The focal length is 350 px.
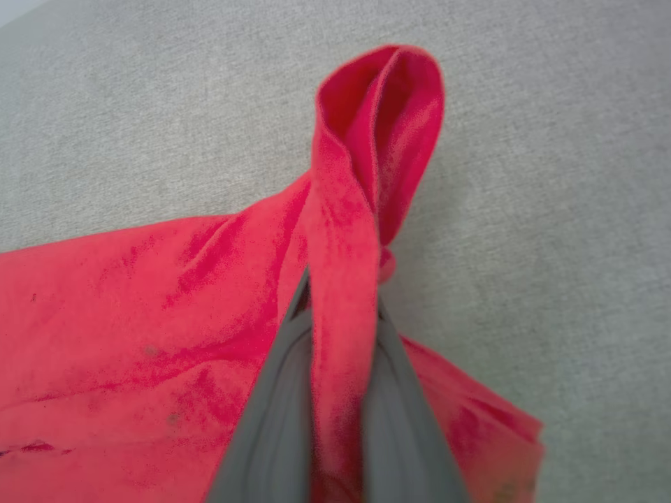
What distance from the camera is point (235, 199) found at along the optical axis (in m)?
0.171

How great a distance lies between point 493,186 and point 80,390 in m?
0.211

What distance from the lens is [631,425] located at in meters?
0.121

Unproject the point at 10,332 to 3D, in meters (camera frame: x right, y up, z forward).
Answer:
(-0.174, -0.043, 0.175)

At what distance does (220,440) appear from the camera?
0.138 metres

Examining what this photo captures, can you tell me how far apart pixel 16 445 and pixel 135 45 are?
0.248 m

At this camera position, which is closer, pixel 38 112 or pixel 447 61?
pixel 447 61

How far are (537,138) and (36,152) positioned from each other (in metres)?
0.298

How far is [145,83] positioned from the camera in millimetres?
212

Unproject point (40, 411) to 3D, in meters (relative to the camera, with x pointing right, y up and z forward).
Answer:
(-0.139, -0.075, 0.154)

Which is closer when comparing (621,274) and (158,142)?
(621,274)

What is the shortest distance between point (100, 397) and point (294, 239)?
0.376ft

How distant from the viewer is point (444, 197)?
5.97 inches

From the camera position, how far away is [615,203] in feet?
0.453

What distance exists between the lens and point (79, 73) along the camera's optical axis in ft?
0.775

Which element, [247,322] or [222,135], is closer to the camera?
[247,322]

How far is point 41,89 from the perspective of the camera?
0.797 feet

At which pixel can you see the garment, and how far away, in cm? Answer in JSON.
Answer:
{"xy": [96, 315], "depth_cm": 16.5}
